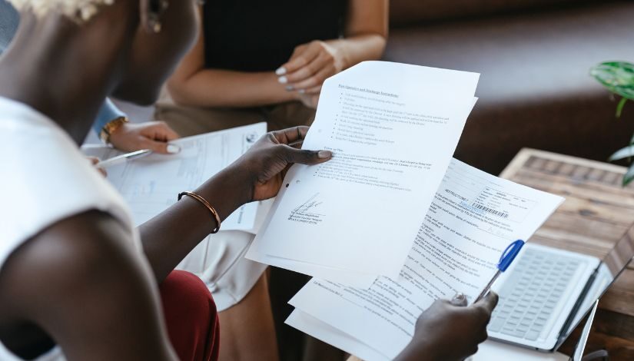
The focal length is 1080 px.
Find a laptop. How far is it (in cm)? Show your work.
Location: (552, 293)
Endpoints: (489, 334), (633, 240)
Span in pixels = √((633 - 489)² + (334 - 240)²) = 172 px
True span ≈ 23.1 cm
Distance from the camera = focal length · true span / span in pixels = 1080 · 23.1 / 172 = 145.0 cm
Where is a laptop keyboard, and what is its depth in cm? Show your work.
Location: (532, 293)
Endpoints: (504, 333), (559, 255)
Span in pixels = √((559 - 504)² + (333 - 255)²) = 95 px
True span ≈ 13.0 cm
Distance from the camera = focal length · true span / span in pixels = 1080 · 13.0 / 95 = 147.8 cm
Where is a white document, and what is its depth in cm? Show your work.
Location: (370, 167)
Endpoints: (305, 262), (436, 68)
Span in pixels = √((436 - 305)² + (262 - 68)²) = 234 px
True span ≈ 27.4 cm
Distance from the camera = focal length · true span / span in pixels = 1080 · 27.4 / 234 = 126.5 cm
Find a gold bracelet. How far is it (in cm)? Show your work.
Location: (205, 205)
Endpoints: (187, 192), (219, 230)
Span in pixels = √((219 - 187)² + (230 - 192)²) = 50 px
True span ≈ 5.8 cm
Distance from the camera = focal length · true span / span in pixels = 1080 · 5.8 / 50 = 125.3 cm
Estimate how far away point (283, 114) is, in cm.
188.1
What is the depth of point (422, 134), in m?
1.258
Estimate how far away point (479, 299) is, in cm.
118.7
